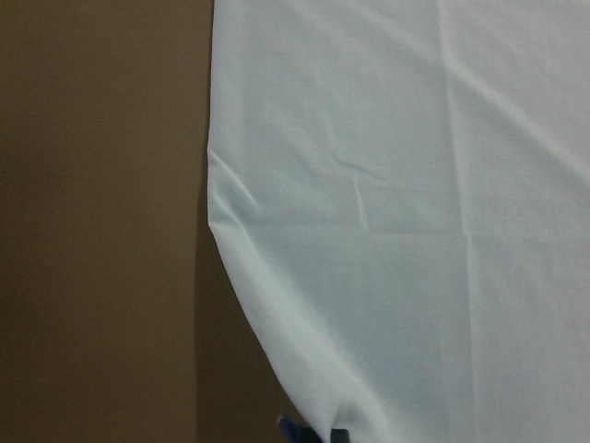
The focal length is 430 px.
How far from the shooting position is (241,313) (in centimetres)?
20.8

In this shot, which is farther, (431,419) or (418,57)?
(418,57)

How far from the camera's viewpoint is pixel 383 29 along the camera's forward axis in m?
0.261

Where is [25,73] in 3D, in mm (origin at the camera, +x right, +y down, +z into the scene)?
(-137, -76, 216)

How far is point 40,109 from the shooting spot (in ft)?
0.699

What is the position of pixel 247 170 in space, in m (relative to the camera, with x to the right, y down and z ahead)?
(-0.025, -0.028, 0.225)

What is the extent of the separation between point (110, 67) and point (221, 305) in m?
0.137

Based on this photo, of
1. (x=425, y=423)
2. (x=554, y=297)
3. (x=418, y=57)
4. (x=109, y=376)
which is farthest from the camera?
(x=418, y=57)

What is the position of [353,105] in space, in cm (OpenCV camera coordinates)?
(3.3, -6.8, 24.6)

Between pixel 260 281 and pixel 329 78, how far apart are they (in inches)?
4.86

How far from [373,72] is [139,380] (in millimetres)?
207

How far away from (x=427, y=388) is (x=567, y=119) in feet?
0.629

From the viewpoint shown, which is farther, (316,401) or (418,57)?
(418,57)

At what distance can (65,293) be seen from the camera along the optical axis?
0.644ft

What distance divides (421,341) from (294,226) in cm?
8.9

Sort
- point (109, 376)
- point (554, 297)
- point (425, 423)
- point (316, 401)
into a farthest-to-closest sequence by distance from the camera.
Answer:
point (554, 297) → point (425, 423) → point (109, 376) → point (316, 401)

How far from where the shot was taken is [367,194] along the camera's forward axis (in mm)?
235

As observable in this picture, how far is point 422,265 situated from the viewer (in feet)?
0.759

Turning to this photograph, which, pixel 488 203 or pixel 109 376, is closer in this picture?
pixel 109 376

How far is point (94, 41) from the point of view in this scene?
8.91 inches

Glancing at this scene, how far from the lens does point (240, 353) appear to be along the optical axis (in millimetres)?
204

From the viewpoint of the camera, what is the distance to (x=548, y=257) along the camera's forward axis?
0.807ft

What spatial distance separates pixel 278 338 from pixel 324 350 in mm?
30
